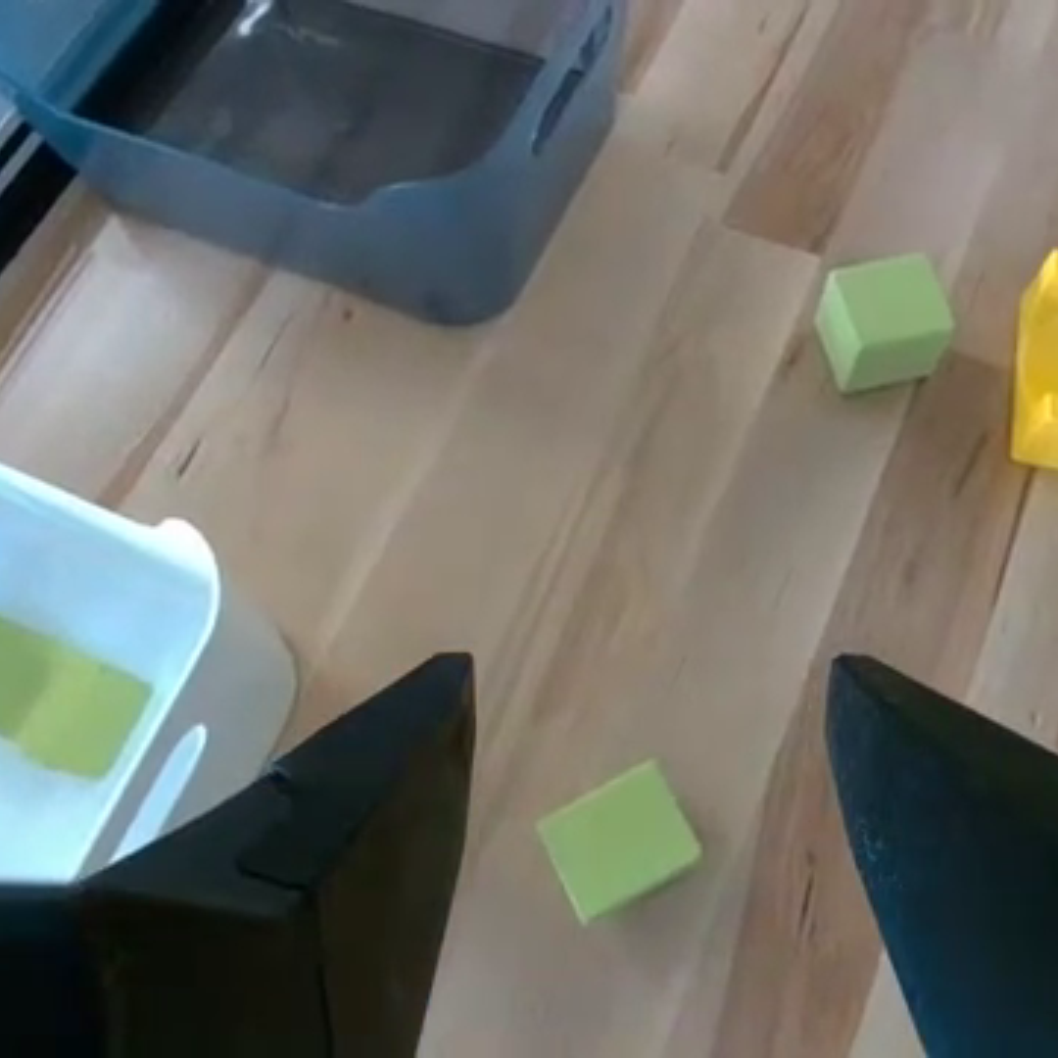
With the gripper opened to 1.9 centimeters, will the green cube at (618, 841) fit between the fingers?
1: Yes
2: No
2

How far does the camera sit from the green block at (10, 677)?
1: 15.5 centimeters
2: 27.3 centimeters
2

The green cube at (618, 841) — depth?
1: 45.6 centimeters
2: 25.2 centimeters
2

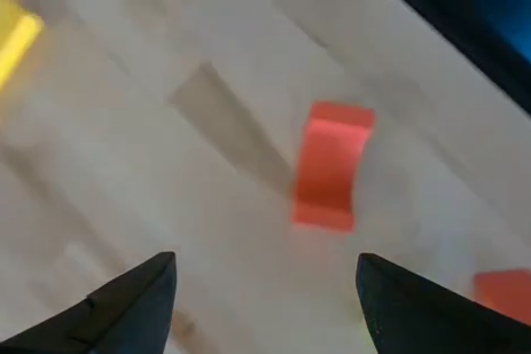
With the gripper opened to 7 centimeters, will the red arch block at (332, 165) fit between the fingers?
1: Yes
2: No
1

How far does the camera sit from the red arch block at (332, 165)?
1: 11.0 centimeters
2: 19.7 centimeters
2

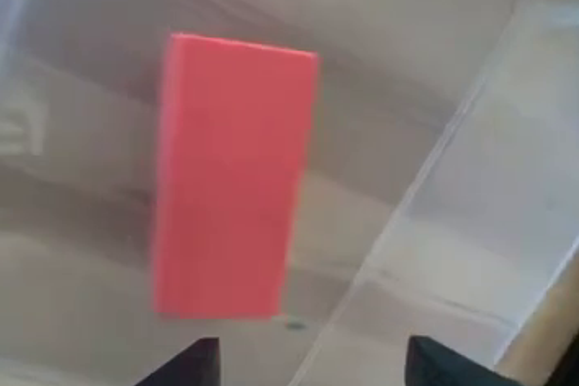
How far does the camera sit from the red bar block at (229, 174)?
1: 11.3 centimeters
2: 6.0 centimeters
1

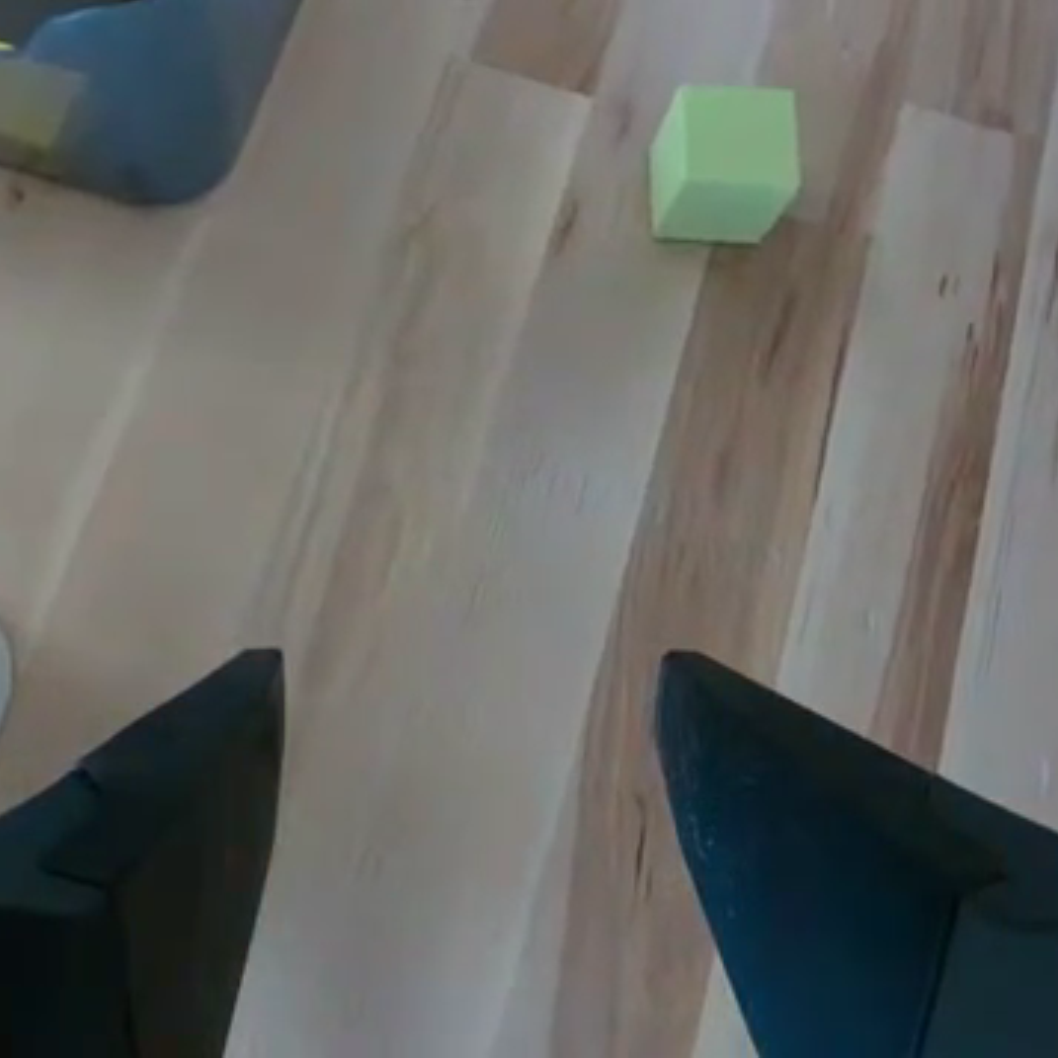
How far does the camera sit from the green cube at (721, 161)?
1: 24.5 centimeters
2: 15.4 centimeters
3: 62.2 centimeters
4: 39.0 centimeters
1

